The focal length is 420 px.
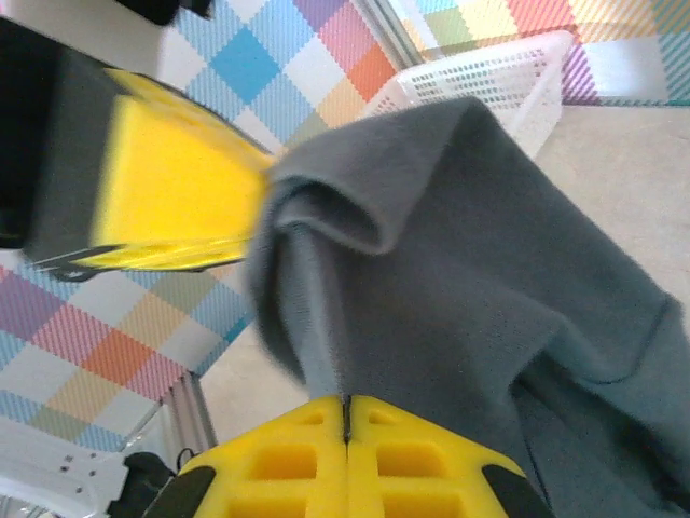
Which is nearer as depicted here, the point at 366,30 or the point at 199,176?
the point at 199,176

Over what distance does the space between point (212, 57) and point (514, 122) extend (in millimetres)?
466

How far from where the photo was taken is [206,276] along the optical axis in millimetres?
771

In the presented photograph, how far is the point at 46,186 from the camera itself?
0.386 ft

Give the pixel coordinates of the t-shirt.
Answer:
(486, 270)

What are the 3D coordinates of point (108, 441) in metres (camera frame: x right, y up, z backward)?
(-0.434, -0.339, -0.786)

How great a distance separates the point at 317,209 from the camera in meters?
0.092

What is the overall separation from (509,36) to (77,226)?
662 mm

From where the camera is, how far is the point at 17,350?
66.3 centimetres

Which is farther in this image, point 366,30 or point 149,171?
point 366,30

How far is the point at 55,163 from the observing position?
11.4 centimetres

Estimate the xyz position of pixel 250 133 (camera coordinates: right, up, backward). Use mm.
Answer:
(-153, 218, -725)

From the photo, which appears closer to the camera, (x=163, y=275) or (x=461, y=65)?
(x=461, y=65)

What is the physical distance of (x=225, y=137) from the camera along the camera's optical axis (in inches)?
4.55

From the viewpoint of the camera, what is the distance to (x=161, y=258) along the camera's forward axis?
11.2cm

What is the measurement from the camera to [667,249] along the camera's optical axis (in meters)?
0.391

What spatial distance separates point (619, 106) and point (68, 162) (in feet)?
2.140

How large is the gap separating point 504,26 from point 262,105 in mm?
390
